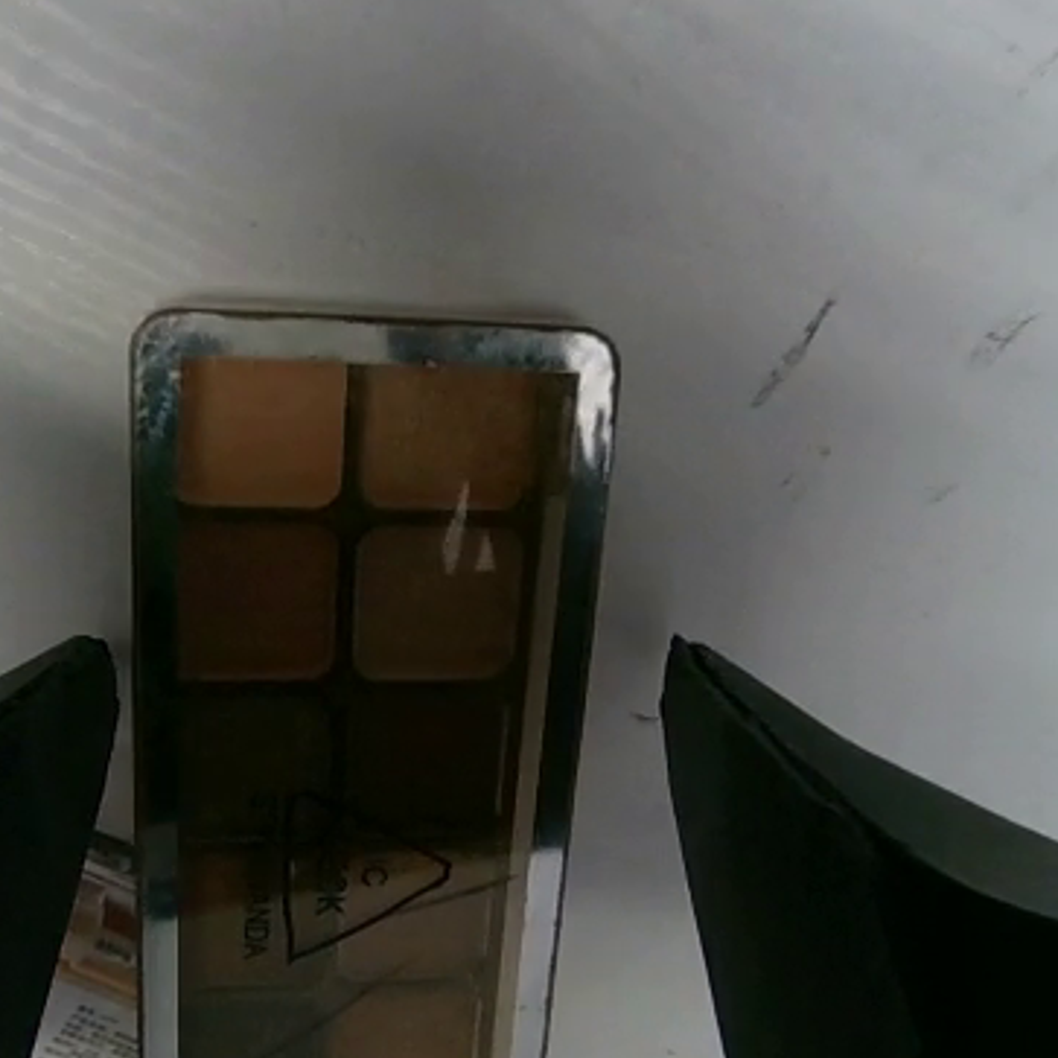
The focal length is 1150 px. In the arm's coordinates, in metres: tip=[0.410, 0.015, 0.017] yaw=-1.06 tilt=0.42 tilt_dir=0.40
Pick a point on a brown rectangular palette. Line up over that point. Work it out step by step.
Brown rectangular palette: at (362, 578)
Going straight down, the gripper lands at: (386, 662)
Error right in the image ≈ -0.003 m
Error up in the image ≈ 0.020 m
Image right, in the arm's axes = (cos(yaw), sin(yaw)) = (cos(-1.06), sin(-1.06)) = (0.489, -0.872)
Image up, in the arm's axes = (-sin(yaw), cos(yaw)) = (0.872, 0.489)
Move = error right * image right + error up * image up = -0.003 * (0.489, -0.872) + 0.020 * (0.872, 0.489) = (0.016, 0.012) m
New position = tip + move = (0.410, 0.015) + (0.016, 0.012) = (0.426, 0.027) m
Distance to move = sqrt(0.016^2 + 0.012^2) = 0.02000 m
Lined up to begin with (within 0.02 m)? 0.02000 >= 0.02, so no
